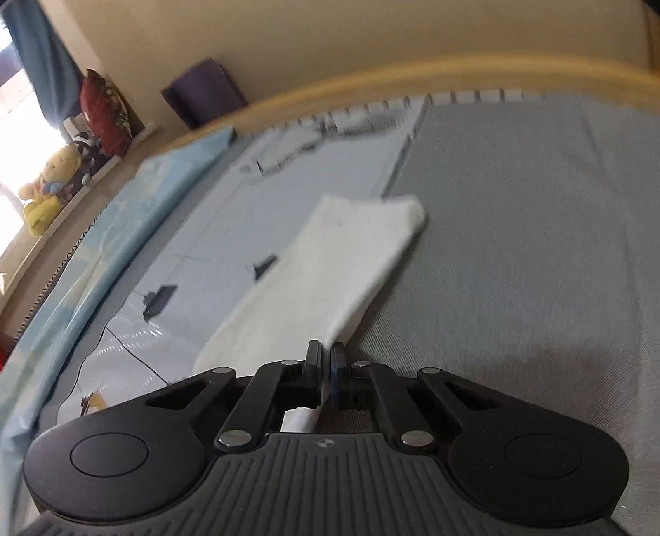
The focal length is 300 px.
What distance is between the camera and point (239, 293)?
257 mm

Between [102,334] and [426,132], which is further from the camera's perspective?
[102,334]

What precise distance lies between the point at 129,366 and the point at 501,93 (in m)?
0.52

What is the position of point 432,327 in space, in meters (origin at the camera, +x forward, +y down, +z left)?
(0.161, 0.027, -0.058)

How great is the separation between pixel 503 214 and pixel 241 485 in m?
0.21

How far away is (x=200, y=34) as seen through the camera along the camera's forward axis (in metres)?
0.73

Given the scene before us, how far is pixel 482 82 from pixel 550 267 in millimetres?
282

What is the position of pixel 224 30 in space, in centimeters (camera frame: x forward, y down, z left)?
(71.0, -78.1, 32.0)

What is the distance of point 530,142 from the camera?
212 millimetres

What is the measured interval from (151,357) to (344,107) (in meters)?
0.42

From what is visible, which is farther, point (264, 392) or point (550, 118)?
point (550, 118)

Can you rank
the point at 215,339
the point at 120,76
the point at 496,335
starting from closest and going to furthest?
the point at 496,335, the point at 215,339, the point at 120,76

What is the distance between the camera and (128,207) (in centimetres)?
58.3

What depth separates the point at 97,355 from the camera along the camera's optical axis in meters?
0.32

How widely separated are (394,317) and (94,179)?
115.7cm

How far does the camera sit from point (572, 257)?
0.459ft

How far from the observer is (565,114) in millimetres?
211

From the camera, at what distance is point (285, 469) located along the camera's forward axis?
1.90 inches

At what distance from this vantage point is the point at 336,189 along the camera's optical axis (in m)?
0.29

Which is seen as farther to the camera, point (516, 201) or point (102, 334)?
point (102, 334)

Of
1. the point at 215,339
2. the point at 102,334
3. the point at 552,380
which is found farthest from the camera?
the point at 102,334

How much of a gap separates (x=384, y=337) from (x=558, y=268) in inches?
4.42

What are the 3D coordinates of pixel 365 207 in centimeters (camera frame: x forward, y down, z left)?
(24.7, -5.7, -3.3)
